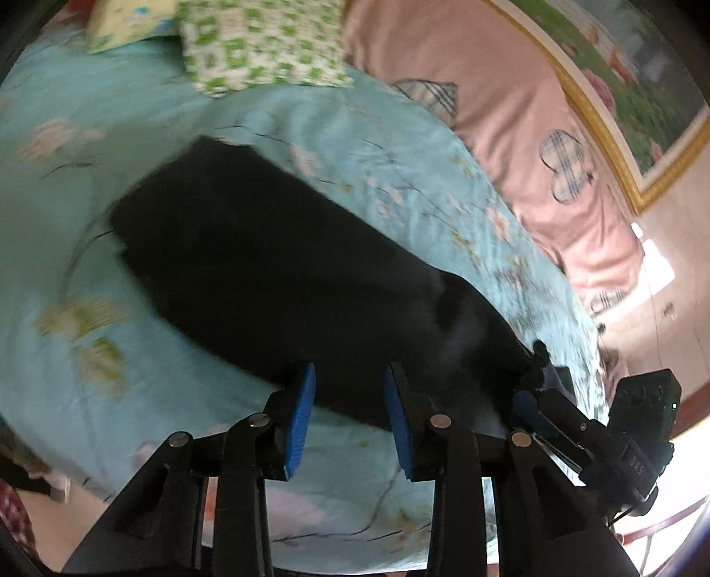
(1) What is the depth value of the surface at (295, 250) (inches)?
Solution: 6.1
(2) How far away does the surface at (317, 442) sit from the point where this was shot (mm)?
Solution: 133
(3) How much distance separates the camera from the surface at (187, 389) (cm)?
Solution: 10.9
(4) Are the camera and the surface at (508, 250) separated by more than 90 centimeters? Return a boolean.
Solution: False
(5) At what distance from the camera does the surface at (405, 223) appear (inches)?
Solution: 11.9
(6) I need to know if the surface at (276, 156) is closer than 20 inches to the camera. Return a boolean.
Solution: True
